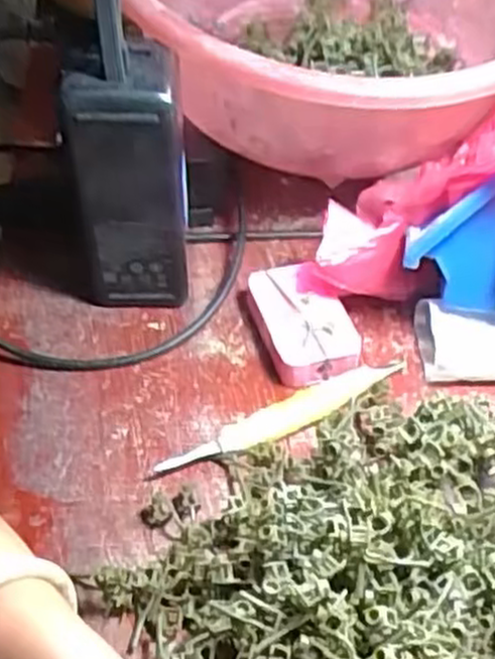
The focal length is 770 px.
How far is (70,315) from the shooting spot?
456mm

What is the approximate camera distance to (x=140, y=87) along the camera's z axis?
1.209 feet

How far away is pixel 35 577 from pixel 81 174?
19.9 centimetres

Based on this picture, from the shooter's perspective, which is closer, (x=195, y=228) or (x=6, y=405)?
(x=6, y=405)

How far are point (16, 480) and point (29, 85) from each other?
1.294 metres

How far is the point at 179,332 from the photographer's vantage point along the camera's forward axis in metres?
0.448

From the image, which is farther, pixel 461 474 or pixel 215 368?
pixel 215 368

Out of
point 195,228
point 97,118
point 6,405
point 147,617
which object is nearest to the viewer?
point 147,617

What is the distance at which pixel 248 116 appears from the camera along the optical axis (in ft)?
1.370

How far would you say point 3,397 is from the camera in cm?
41.7

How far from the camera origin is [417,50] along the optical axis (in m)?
0.488

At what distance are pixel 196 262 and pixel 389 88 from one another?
167mm

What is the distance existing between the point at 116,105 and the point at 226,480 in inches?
7.05

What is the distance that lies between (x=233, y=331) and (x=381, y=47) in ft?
0.598

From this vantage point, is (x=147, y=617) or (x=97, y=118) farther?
(x=97, y=118)

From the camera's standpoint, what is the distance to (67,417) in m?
0.408

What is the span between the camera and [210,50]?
37.5 centimetres

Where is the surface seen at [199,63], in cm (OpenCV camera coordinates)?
(-2.2, -11.8, 38.8)

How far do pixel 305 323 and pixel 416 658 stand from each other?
0.209 meters

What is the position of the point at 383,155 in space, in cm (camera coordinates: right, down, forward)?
(7.3, -9.0, 43.9)

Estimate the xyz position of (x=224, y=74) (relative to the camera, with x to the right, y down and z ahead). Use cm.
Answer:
(-1.0, -11.3, 38.5)

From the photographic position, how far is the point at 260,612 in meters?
0.298

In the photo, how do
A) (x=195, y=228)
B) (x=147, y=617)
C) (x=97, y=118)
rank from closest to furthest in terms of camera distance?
(x=147, y=617)
(x=97, y=118)
(x=195, y=228)
